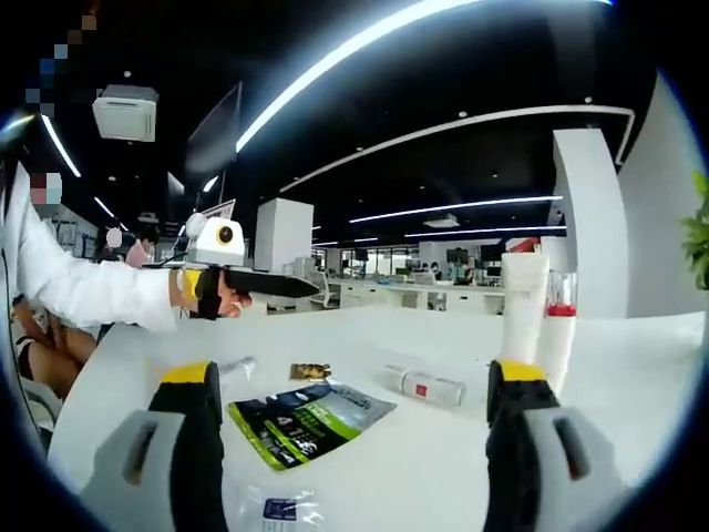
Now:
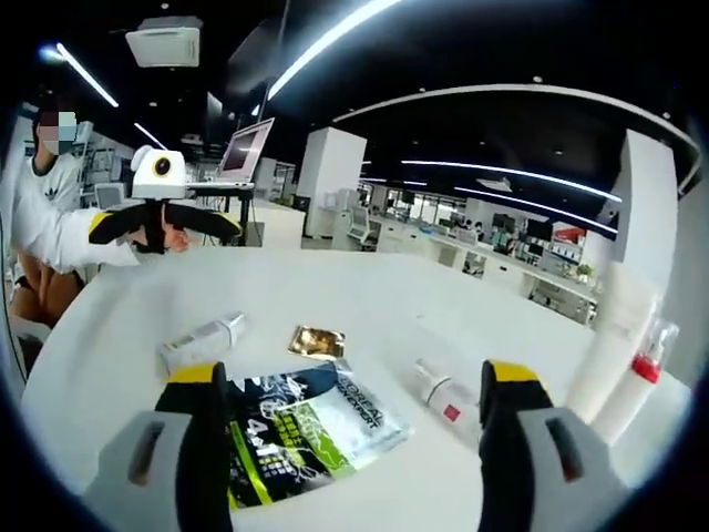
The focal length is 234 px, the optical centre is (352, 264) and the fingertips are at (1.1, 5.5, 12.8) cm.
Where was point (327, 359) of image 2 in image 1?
[319, 380]
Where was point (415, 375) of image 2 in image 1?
[389, 376]
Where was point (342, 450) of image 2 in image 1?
[347, 424]
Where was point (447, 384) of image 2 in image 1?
[412, 373]
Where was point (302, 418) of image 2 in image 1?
[314, 411]
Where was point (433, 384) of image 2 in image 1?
[402, 376]
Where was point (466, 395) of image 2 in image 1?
[429, 376]
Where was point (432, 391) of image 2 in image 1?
[403, 381]
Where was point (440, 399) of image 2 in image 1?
[410, 384]
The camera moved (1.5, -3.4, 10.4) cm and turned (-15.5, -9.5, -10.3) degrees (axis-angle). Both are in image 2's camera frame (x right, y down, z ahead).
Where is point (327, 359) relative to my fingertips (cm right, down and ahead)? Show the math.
Same point in image 1: (319, 380)
Lens distortion: too large to triangulate
Depth by eye ~ 25.0 cm
Right of the camera ~ -2.9 cm
Down from the camera ~ 10.8 cm
Offset = (right, down, depth) - fingertips = (-2.9, 10.8, 25.0) - (1.1, 5.5, 12.8) = (-4.0, 5.3, 12.2) cm
Between the fingers? no
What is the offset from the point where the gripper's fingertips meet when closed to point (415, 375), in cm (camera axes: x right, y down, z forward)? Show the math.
Same point in image 1: (389, 376)
Lens distortion: large, but it mostly cancels out here
Without the rotation = (389, 376) rotated by (15.5, 9.5, 10.3) degrees = (411, 316)
Parallax in y = 316 - 375 = -59 px
Pixels from centre = 316 - 264 = 52 px
Depth = (focal length * move down - pixels from centre * move ahead) / parallax = (234 * (-3.4) - 52 * 10.4) / (-59) = (-795.6 - 540.8) / (-59) = -1336.4 / (-59) = 22.7 cm
Right of the camera ~ 6.8 cm
Down from the camera ~ 12.0 cm
Offset = (right, down, depth) - fingertips = (6.8, 12.0, 22.7) - (1.1, 5.5, 12.8) = (5.7, 6.5, 9.9) cm
Between the fingers? no
